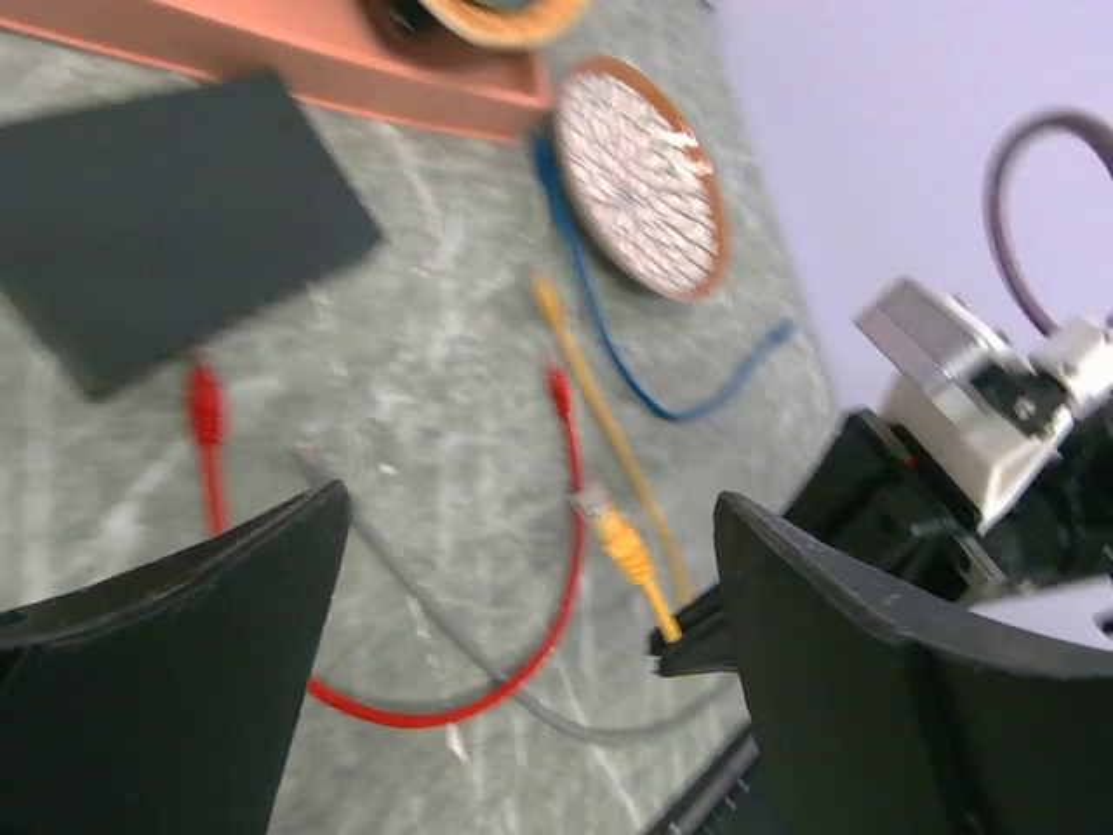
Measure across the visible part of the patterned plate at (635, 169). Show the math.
True span ≈ 20.0 cm
Opposite edges: (582, 65), (698, 298)
Span in the image = √((698 - 582)² + (298 - 65)²) = 260 px
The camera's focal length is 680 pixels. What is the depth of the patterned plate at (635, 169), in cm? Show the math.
Distance from the camera = focal length · true span / span in the image = 680 · 20.0 / 260 = 52.3 cm
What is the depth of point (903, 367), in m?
0.210
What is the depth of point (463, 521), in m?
0.375
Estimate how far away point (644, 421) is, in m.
0.510
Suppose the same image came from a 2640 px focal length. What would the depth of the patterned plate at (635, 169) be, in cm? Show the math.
Distance from the camera = focal length · true span / span in the image = 2640 · 20.0 / 260 = 203.1 cm
